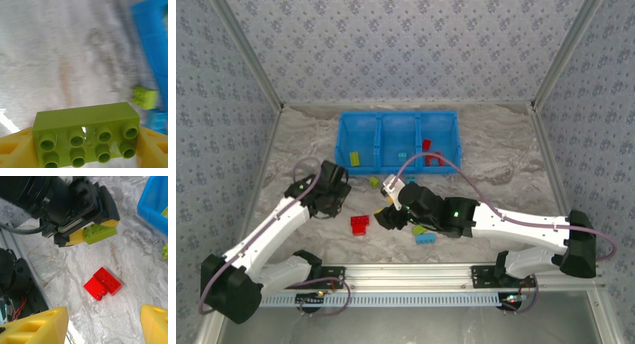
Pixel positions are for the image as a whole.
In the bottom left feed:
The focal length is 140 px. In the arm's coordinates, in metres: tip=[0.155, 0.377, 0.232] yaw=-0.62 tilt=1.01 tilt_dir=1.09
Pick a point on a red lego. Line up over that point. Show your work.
Red lego: at (102, 284)
Going straight down, the gripper lands at: (125, 332)
Error right in the image ≈ -0.040 m
Error up in the image ≈ 0.096 m
Image right, in the arm's axes = (cos(yaw), sin(yaw)) = (cos(-0.62), sin(-0.62)) = (0.814, -0.581)
Image up, in the arm's axes = (-sin(yaw), cos(yaw)) = (0.581, 0.814)
Move = error right * image right + error up * image up = -0.040 * (0.814, -0.581) + 0.096 * (0.581, 0.814) = (0.023, 0.101) m
New position = tip + move = (0.155, 0.377) + (0.023, 0.101) = (0.178, 0.478) m
Length of the move = sqrt(0.023^2 + 0.101^2) = 0.104 m
Lined up before moving (within 0.02 m)? 0.104 >= 0.02, so no
